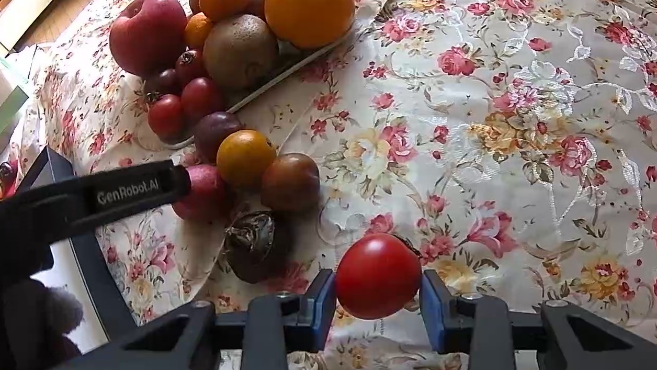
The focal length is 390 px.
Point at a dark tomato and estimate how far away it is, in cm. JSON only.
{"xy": [377, 275], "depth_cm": 12.6}
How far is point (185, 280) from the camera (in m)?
0.221
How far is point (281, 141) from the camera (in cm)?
25.1
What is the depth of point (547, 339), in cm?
8.0
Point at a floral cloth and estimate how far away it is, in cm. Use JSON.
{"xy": [552, 98], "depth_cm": 21.4}
